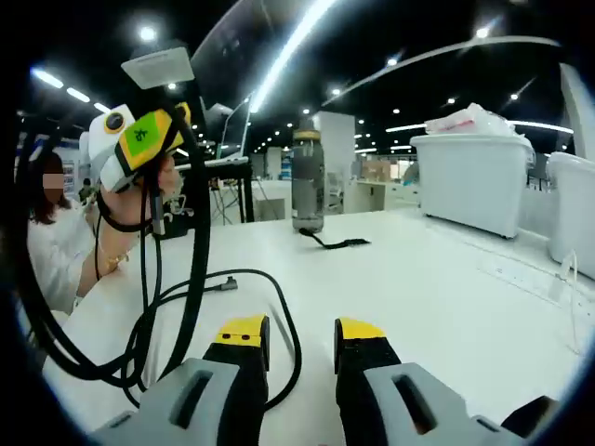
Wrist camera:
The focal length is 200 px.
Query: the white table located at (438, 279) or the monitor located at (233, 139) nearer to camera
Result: the white table
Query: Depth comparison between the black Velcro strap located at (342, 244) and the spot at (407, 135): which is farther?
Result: the spot at (407, 135)
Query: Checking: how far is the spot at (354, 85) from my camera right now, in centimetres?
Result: 320.6 centimetres
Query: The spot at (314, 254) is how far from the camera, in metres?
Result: 0.317 metres
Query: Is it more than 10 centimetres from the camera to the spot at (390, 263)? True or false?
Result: true
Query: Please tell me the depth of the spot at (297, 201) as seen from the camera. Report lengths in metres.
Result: 0.422 metres
